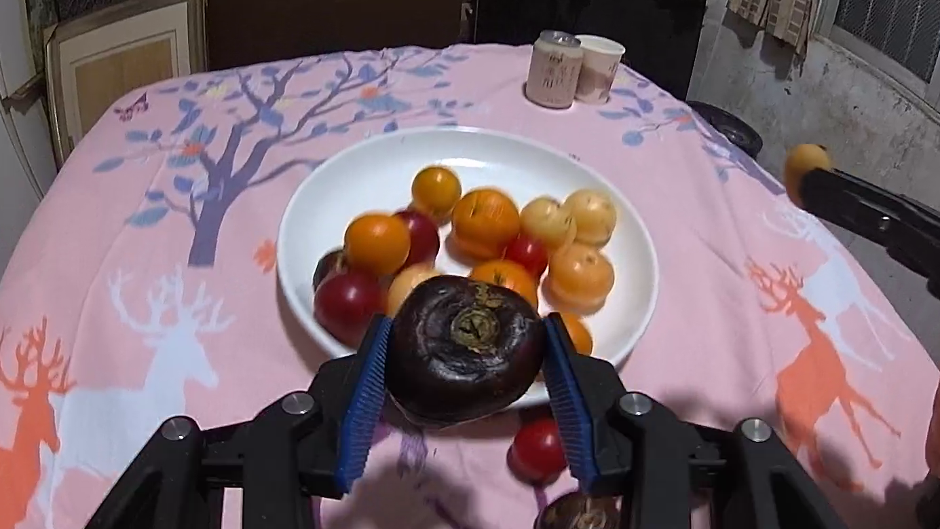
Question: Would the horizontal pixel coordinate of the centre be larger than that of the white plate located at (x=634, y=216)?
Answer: no

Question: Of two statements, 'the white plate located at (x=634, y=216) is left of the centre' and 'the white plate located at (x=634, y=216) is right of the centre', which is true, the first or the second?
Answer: the second

